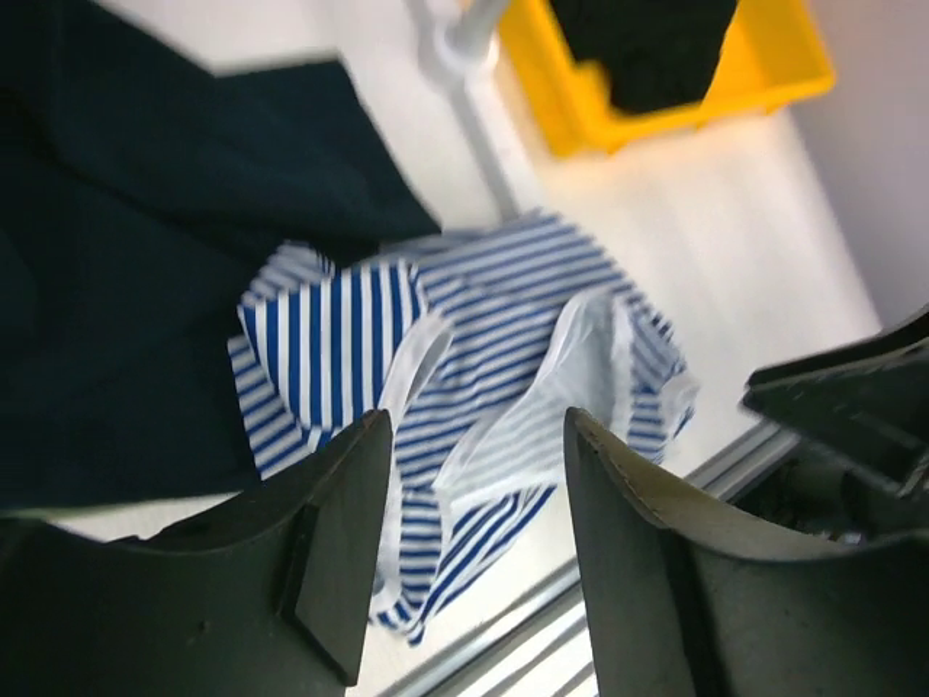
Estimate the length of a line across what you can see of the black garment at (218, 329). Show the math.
Physical size: about 23.6 cm
Edge pixels: (218, 80), (218, 490)
Apparent size = 490 - 80 = 410 px
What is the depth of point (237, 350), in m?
0.290
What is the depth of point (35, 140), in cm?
26.0
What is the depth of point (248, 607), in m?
0.060
